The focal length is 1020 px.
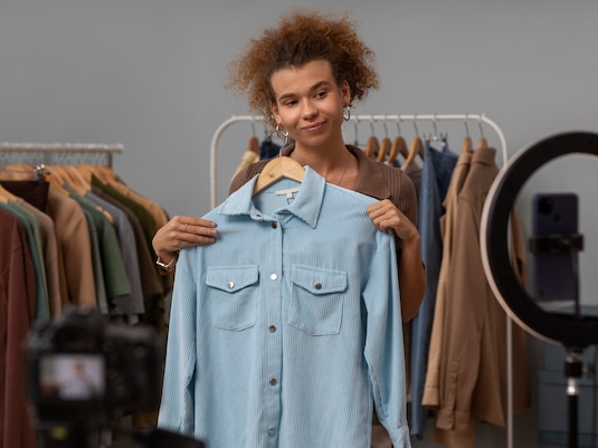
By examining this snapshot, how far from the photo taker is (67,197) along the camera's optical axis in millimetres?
3560

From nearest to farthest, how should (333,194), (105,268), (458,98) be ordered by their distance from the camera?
(333,194)
(105,268)
(458,98)

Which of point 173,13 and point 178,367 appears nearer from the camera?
point 178,367

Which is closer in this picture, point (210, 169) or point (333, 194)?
point (333, 194)

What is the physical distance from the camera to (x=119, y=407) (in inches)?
39.6

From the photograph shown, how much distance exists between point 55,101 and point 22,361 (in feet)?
5.83

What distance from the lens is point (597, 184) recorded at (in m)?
1.89

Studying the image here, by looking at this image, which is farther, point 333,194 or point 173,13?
point 173,13

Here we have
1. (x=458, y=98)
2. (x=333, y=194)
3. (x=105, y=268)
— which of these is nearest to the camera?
(x=333, y=194)

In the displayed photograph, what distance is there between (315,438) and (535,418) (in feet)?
8.10

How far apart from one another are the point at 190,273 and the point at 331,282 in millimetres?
291

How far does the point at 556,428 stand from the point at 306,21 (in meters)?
2.23

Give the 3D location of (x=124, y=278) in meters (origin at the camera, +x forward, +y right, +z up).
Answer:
(3.57, -0.61, -0.19)

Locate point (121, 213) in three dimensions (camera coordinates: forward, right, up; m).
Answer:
(3.69, -0.64, 0.04)

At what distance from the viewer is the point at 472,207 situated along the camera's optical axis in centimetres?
361

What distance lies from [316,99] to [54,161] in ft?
8.24

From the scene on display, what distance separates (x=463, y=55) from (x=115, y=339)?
349 cm

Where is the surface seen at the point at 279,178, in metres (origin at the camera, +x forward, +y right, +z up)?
(2.10, -0.04, 0.09)

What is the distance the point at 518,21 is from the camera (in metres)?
4.22

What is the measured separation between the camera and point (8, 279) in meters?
3.17

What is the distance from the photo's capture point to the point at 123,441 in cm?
455

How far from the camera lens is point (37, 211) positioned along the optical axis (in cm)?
340

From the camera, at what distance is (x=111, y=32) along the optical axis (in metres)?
4.62
